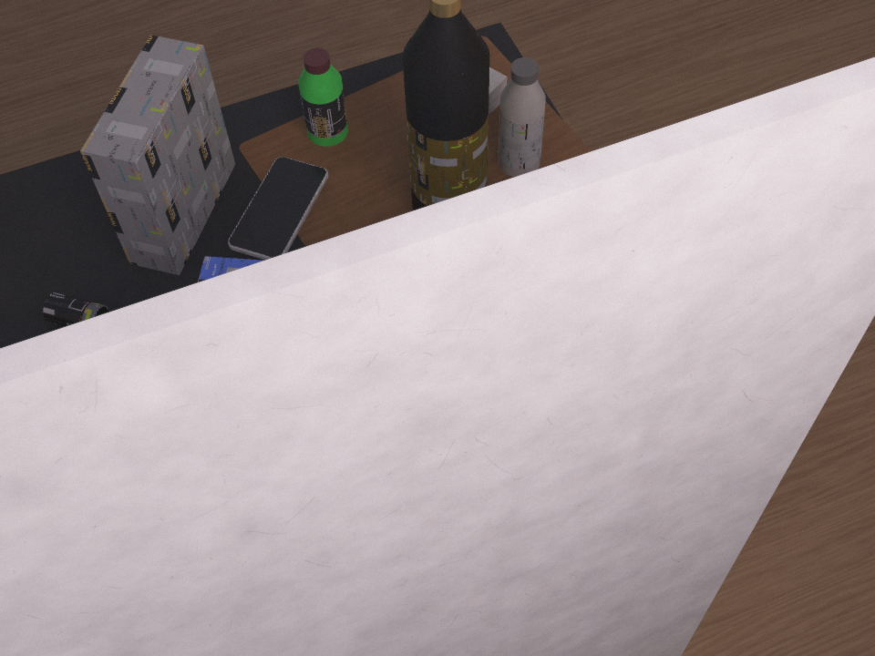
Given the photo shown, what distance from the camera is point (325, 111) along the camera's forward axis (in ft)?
4.292

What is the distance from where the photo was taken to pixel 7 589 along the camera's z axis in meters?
0.696

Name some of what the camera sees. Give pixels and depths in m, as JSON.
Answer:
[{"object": "bottle", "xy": [446, 106], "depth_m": 1.110}]

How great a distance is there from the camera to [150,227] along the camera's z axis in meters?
1.191

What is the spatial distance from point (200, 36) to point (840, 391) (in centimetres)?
170.9

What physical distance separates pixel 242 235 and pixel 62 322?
0.222 m

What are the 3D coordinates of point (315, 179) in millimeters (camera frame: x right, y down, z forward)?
(-145, -178, 1321)

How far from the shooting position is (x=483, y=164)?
121.9 cm

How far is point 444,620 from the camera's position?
1.098 m

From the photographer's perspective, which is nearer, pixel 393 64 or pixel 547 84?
pixel 393 64

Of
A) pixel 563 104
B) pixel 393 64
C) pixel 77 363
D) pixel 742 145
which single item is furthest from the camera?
pixel 563 104

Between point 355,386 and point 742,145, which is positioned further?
point 355,386

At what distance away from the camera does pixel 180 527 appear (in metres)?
0.720

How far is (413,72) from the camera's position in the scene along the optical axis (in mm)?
1095

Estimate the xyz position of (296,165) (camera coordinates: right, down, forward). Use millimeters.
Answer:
(-170, -196, 1333)

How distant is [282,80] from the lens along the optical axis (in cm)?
264.3

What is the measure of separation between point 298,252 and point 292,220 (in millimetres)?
731

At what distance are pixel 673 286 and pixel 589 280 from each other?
0.078 meters
